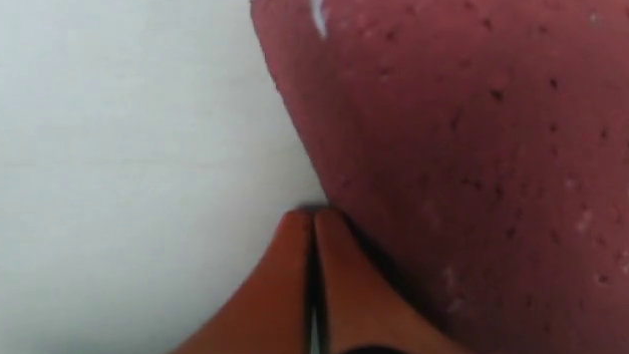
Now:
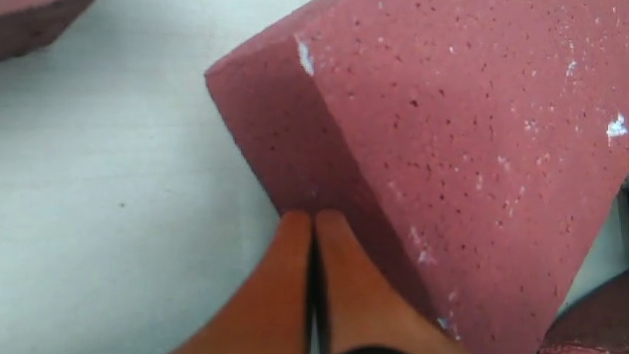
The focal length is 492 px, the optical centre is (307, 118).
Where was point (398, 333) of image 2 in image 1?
on the gripper
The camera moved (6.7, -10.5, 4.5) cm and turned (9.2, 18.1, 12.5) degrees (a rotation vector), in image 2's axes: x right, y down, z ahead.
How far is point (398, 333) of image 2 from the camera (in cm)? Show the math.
Match in image 1: it moves with the camera, so can't triangulate
Depth by eye ≈ 6.8 cm
